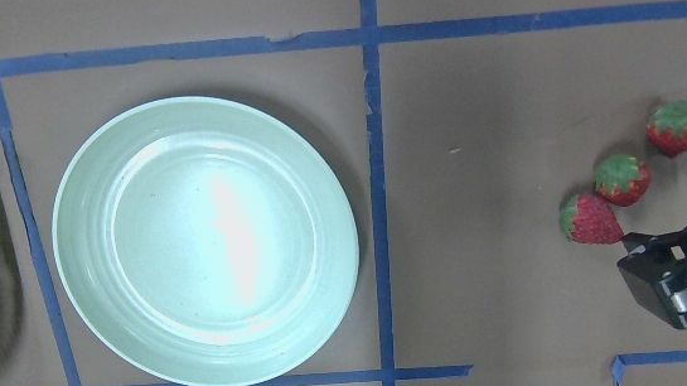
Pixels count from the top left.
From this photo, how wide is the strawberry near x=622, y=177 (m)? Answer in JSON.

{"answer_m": 0.032}

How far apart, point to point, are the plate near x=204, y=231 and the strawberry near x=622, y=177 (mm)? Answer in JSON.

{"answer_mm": 267}

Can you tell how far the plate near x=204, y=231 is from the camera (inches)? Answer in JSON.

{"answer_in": 15.5}

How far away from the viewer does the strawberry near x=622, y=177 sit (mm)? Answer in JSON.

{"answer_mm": 358}

